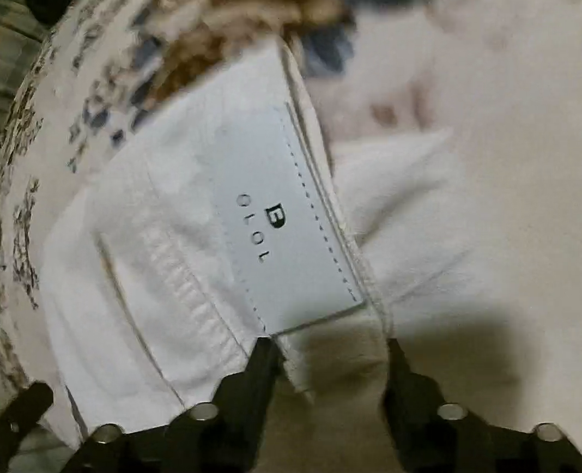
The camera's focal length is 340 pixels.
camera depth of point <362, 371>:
4.0 inches
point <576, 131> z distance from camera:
3.2 inches
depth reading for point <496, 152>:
3.8 inches
